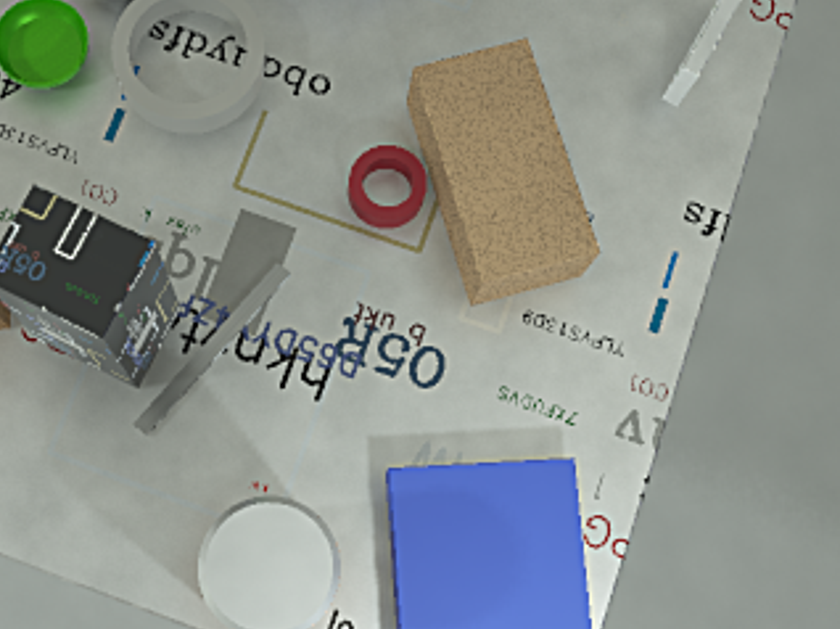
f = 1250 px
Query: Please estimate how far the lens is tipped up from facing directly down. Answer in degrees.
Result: 15
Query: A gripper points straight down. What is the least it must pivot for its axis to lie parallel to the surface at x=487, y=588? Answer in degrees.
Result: 90
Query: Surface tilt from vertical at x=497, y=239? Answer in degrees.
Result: 90
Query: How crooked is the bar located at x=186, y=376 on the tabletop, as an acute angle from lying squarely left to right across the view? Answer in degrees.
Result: 51
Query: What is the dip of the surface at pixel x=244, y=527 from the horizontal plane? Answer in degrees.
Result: 1
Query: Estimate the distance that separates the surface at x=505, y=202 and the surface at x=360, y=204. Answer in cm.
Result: 9
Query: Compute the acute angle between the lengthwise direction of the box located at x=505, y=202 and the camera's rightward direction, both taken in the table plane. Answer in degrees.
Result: 73
